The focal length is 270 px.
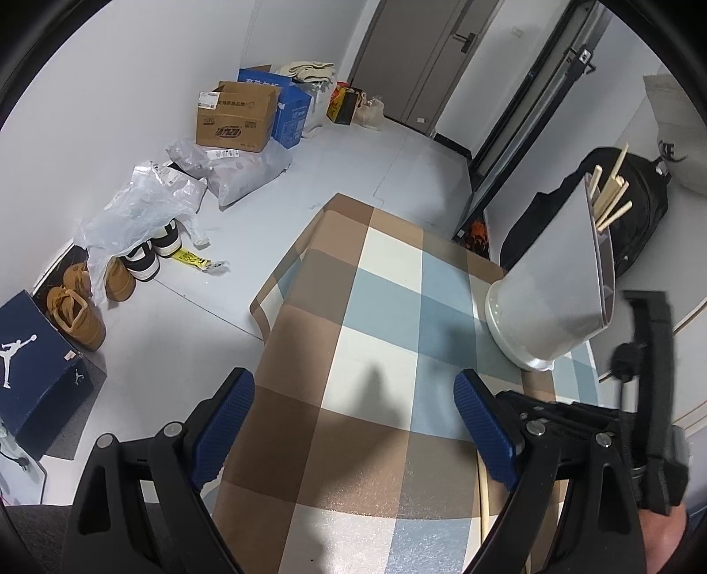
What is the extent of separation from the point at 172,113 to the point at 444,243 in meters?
0.935

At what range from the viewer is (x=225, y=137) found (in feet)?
2.437

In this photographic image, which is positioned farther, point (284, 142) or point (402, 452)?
point (284, 142)

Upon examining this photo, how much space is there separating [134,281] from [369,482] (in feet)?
2.384

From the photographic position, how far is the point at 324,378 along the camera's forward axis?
0.562 ft

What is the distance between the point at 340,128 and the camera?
146.9cm

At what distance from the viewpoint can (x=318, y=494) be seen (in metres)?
0.127

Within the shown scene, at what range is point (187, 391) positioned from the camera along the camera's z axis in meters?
0.486

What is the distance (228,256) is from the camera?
704 mm

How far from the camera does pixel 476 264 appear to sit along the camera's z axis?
31.1cm

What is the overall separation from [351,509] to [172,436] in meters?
0.118

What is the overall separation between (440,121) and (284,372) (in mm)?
2458

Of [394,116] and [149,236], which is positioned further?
[394,116]

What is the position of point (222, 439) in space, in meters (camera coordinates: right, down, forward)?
(-0.044, 0.047, 0.076)

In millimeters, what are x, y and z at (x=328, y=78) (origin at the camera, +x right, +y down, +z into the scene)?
(-116, -1032, 948)

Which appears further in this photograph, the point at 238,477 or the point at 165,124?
the point at 165,124

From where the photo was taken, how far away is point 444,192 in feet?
4.543

